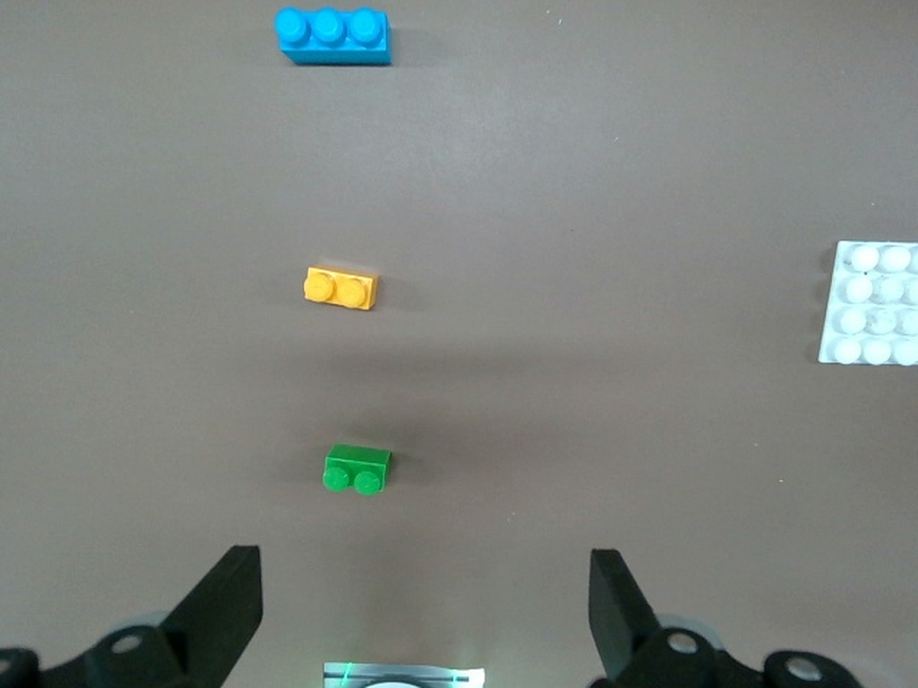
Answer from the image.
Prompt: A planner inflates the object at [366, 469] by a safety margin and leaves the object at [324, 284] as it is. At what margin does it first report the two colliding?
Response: 6.2 inches

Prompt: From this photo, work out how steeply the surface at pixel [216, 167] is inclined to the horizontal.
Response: 0 deg

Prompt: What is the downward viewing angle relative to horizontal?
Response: 77 deg

